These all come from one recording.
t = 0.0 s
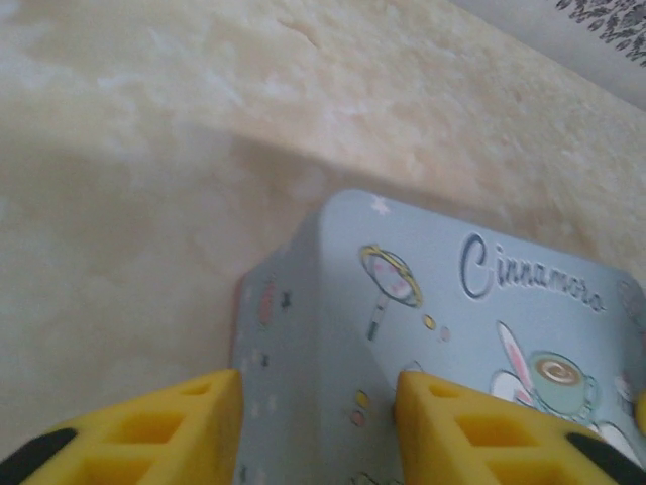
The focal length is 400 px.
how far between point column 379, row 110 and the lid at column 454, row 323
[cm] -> Roughly 17.3 centimeters.
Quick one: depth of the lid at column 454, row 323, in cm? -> Roughly 11.4 centimeters.
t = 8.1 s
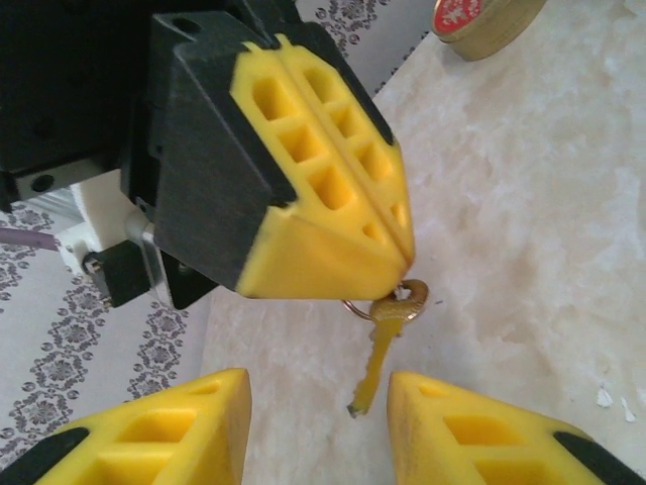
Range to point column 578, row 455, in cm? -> Roughly 5.8 centimeters.
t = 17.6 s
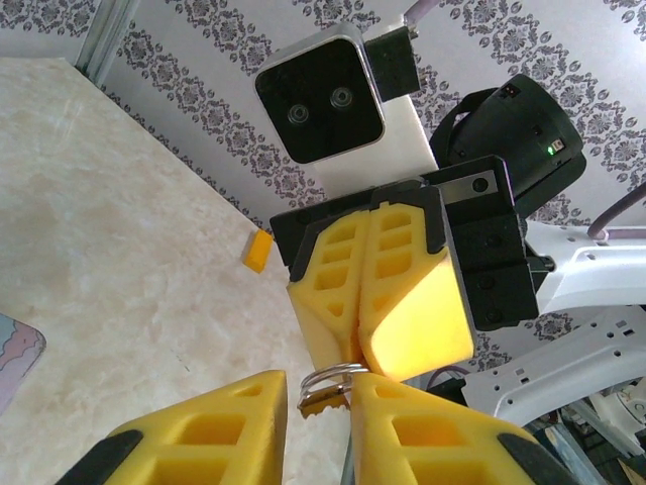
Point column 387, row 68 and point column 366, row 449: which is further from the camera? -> Point column 387, row 68.
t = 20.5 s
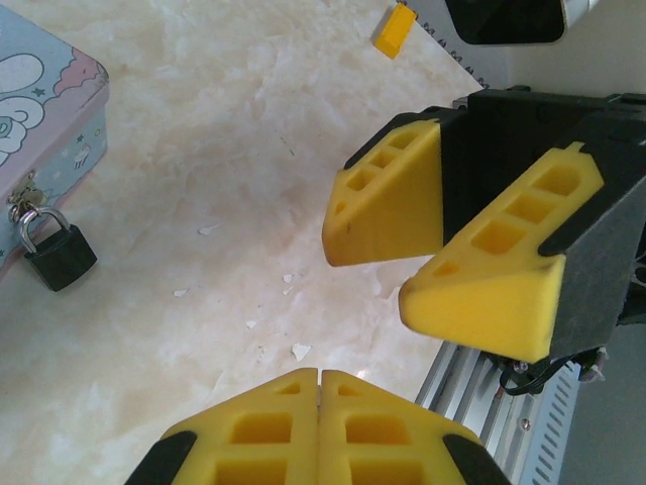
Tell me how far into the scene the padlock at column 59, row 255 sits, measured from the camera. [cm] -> Roughly 23.0 centimeters.
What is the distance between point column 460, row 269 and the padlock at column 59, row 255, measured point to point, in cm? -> Roughly 22.8 centimeters.
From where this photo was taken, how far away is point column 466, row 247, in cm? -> Roughly 10.3 centimeters.
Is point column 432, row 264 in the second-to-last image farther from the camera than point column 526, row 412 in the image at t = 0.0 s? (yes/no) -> Yes.
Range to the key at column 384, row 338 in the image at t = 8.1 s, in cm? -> Roughly 10.4 centimeters.
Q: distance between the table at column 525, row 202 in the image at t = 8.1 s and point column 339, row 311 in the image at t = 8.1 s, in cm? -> Roughly 20.1 centimeters.
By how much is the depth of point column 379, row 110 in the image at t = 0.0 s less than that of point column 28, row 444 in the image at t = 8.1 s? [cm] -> 25.4 centimeters.
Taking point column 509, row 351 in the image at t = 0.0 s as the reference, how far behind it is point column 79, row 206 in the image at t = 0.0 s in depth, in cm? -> Roughly 2.3 centimeters.
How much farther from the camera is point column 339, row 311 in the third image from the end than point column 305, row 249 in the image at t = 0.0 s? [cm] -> 28.8 centimeters.
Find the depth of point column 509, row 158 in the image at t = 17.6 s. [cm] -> Roughly 21.2 centimeters.
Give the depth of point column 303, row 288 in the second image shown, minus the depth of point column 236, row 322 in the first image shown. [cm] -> -6.1 centimeters.
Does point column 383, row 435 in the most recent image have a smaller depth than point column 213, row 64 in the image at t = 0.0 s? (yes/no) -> Yes.
